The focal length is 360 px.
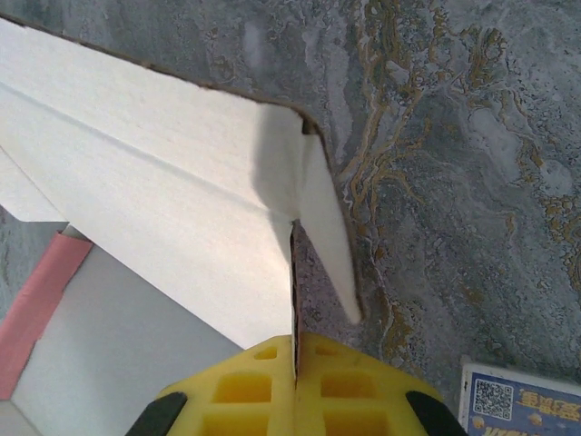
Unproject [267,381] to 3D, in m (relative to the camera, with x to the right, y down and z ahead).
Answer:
(-0.005, 0.033, 0.071)

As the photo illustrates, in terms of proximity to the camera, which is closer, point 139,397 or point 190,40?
point 139,397

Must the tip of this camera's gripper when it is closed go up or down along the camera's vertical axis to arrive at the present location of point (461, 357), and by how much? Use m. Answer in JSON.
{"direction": "down", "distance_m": 0.031}

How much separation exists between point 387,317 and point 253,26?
7.79 inches

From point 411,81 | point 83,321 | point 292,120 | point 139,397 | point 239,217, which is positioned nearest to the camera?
point 292,120

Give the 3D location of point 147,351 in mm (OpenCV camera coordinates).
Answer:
(-92, 85, 225)

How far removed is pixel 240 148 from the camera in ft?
0.225

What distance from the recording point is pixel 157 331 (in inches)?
8.84

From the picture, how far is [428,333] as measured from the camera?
0.175 meters

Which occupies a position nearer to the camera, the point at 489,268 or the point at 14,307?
the point at 489,268

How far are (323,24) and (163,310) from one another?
0.666ft

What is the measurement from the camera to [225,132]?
68 mm

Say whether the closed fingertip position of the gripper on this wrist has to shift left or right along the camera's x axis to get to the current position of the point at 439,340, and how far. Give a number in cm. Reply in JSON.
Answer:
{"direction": "right", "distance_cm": 7.1}

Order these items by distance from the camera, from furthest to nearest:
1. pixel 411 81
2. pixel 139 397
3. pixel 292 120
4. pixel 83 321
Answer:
pixel 83 321 → pixel 139 397 → pixel 411 81 → pixel 292 120

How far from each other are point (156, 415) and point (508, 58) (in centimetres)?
20.6

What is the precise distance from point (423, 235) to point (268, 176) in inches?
5.19

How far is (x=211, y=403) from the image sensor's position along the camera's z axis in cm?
6.1

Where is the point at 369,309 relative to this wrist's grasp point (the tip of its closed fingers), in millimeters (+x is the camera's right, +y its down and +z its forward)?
(40, 12, 93)

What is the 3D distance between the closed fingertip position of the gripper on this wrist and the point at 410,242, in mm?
110

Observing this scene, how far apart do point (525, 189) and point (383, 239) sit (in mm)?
70

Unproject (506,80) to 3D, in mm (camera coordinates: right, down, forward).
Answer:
(106, -68, 173)

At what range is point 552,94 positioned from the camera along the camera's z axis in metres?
0.165

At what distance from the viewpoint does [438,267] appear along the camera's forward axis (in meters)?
0.176

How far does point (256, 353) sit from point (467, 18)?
19.6 centimetres

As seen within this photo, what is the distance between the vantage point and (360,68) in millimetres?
201

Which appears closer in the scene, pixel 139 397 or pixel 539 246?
pixel 539 246

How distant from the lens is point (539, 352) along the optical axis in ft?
0.515
